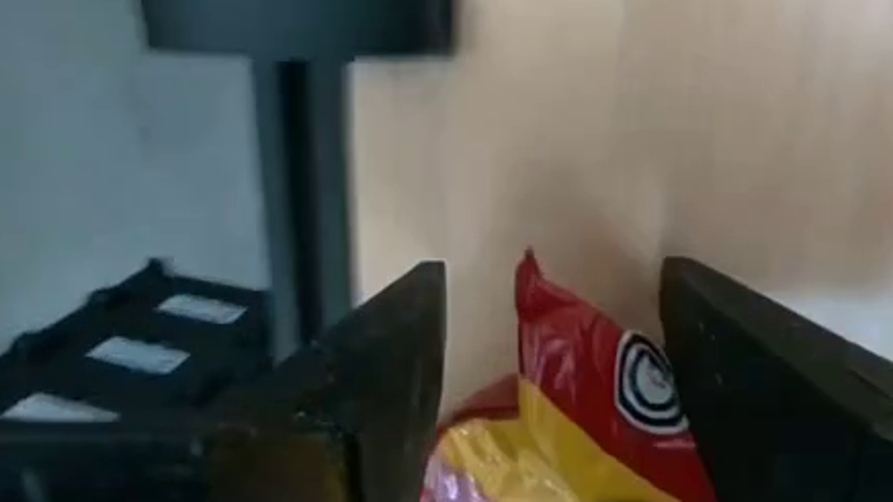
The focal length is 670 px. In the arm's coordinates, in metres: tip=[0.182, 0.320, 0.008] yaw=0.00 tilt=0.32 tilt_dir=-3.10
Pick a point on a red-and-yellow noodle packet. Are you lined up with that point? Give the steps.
Red-and-yellow noodle packet: pixel (592, 412)
Where the gripper would land: (551, 283)
Error right in the picture ≈ 0.011 m
Error up in the picture ≈ -0.009 m
Picture right, in the arm's axes = (cos(yaw), sin(yaw)) = (cos(0.00), sin(0.00)) = (1.000, 0.000)
Picture up, in the arm's axes = (-sin(yaw), cos(yaw)) = (0.000, 1.000)
Move = error right × picture right + error up × picture up = 0.011 × (1.000, 0.000) + (-0.009) × (0.000, 1.000) = (0.011, -0.009) m
New position = tip + move = (0.182, 0.320) + (0.011, -0.009) = (0.193, 0.311) m
Length of the move = √(0.011² + (-0.009)²) = 0.014 m
Lined up (within 0.02 m)? 0.014 < 0.02, so yes
